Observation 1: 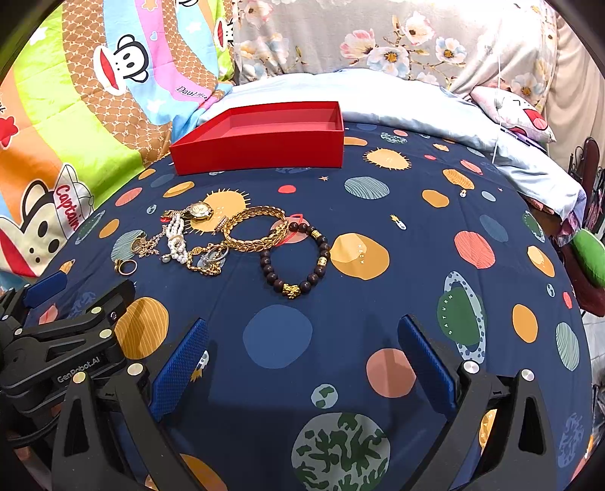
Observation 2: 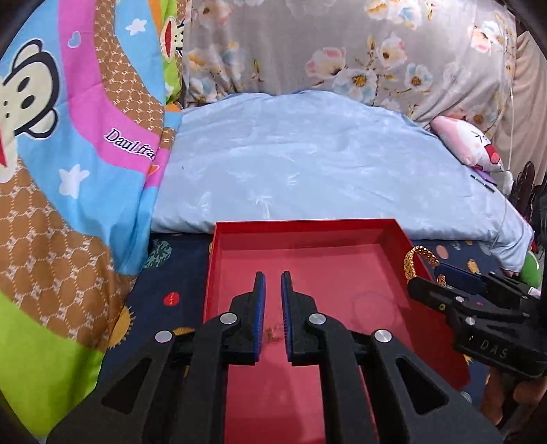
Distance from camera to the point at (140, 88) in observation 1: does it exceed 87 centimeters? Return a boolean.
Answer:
false
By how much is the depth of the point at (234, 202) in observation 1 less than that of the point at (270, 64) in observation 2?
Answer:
51 centimeters
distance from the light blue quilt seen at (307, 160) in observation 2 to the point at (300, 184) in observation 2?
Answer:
roughly 9 centimeters
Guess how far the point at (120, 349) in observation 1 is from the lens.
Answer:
roughly 8 centimeters
